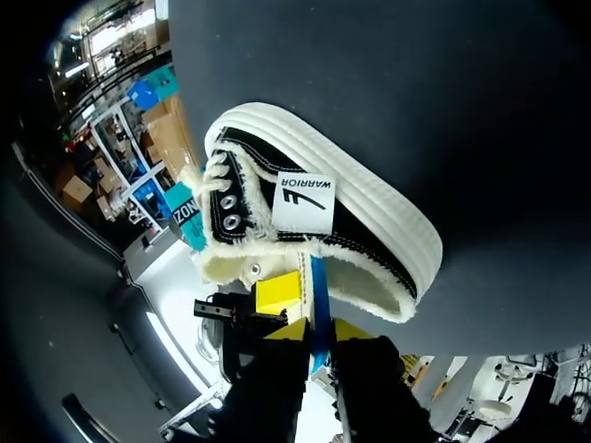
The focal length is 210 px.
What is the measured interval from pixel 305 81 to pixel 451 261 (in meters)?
0.157

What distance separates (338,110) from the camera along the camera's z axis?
118 mm

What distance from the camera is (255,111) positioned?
0.163 m

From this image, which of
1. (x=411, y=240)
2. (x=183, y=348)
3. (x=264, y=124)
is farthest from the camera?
(x=183, y=348)

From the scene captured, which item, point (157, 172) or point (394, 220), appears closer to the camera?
point (394, 220)

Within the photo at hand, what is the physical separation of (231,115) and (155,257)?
3.765m

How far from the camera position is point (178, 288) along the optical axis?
3.022 metres

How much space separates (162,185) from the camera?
2.325m

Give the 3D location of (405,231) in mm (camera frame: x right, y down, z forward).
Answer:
(61, 5, 106)

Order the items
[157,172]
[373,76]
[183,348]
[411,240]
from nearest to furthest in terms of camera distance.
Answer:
[373,76] → [411,240] → [157,172] → [183,348]

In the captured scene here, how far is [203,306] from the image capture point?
188 millimetres

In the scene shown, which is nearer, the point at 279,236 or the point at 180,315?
the point at 279,236

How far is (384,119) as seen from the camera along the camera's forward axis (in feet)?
0.319

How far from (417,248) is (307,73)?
13.0 cm

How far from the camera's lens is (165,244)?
3.150 metres

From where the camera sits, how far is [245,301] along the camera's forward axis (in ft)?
0.683

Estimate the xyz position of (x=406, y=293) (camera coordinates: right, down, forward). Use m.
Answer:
(0.063, 0.041, 0.103)

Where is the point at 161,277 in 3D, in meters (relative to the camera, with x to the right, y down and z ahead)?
(-2.336, 0.899, 2.995)

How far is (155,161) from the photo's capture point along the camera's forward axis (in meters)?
2.025

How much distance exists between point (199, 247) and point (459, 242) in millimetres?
479

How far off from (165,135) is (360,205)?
2.879ft

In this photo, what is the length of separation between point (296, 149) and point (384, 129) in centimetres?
6.5

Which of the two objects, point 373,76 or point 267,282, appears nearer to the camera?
point 373,76
